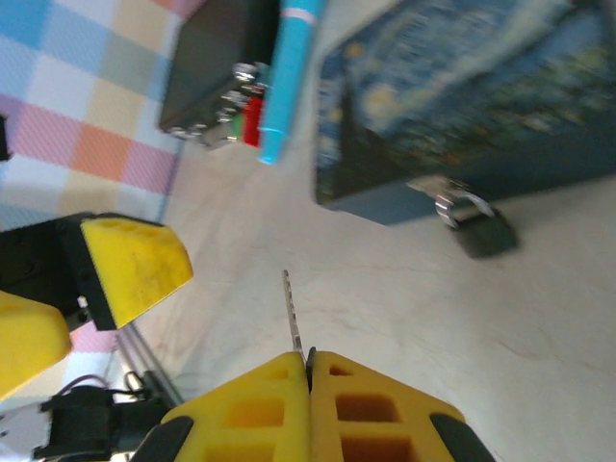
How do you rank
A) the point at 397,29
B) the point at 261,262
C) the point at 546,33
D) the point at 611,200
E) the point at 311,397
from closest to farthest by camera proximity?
1. the point at 311,397
2. the point at 546,33
3. the point at 611,200
4. the point at 397,29
5. the point at 261,262

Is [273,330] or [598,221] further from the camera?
[273,330]

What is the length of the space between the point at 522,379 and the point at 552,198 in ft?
0.345

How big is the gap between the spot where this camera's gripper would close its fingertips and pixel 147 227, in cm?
13.3

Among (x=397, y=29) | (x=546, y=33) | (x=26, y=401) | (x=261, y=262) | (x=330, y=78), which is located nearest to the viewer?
(x=546, y=33)

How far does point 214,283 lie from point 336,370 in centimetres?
44.9

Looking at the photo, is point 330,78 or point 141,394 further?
point 141,394

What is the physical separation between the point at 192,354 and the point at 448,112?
17.77 inches

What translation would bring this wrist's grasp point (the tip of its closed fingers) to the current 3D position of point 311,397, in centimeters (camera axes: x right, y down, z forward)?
(0.0, -0.5, -2.5)

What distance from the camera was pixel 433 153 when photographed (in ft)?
0.651

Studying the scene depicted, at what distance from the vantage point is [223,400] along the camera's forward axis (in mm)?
68

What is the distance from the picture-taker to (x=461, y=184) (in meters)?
0.209

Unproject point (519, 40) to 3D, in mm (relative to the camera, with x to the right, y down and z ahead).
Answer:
(101, -90, 175)

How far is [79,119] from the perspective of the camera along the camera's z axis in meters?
0.678

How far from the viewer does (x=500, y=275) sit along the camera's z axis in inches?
9.12

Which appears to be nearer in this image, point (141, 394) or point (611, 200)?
point (611, 200)

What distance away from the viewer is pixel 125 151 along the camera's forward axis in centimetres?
73.4

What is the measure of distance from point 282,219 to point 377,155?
0.206 metres

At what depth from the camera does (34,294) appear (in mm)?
180

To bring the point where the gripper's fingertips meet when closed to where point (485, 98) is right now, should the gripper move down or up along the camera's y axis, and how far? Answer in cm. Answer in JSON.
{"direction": "up", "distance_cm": 10.0}

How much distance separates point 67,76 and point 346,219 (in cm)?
60.9

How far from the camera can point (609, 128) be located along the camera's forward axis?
0.150 metres

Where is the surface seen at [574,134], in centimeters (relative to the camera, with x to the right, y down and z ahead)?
(11.1, -4.0, 15.4)

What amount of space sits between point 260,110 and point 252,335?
0.271m

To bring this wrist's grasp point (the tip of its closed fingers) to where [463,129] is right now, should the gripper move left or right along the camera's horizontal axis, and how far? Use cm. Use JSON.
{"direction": "right", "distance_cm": 7.8}

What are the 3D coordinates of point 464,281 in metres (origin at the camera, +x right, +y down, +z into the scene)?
(0.106, 0.032, 0.248)

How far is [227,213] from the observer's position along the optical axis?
523mm
